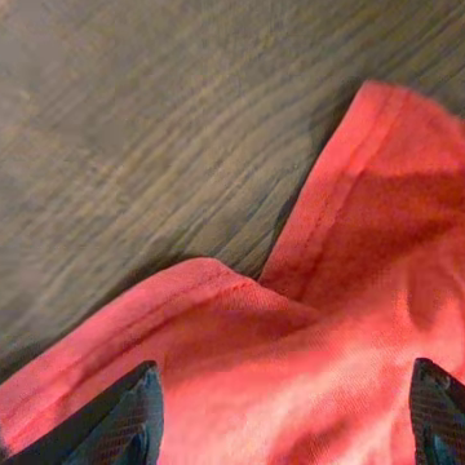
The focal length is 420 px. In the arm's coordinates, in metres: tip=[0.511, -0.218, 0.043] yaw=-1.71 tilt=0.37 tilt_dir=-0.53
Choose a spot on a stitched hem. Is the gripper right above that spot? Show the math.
Stitched hem: pixel (319, 181)
Going straight down, the gripper lands at: (269, 330)
Gap right in the picture ~ 0.017 m
Gap up in the picture ~ 0.045 m
Picture right, in the arm's axes = (cos(yaw), sin(yaw)) = (cos(-1.71), sin(-1.71)) = (-0.139, -0.990)
Picture up, in the arm's axes = (-sin(yaw), cos(yaw)) = (0.990, -0.139)
Move = gap right * picture right + gap up * picture up = 0.017 * (-0.139, -0.990) + 0.045 * (0.990, -0.139) = (0.042, -0.023) m
Target = tip + move = (0.511, -0.218) + (0.042, -0.023) = (0.553, -0.241) m
Distance to move = sqrt(0.042**2 + (-0.023)**2) = 0.048 m
Lined up (within 0.02 m)? 0.048 >= 0.02, so no
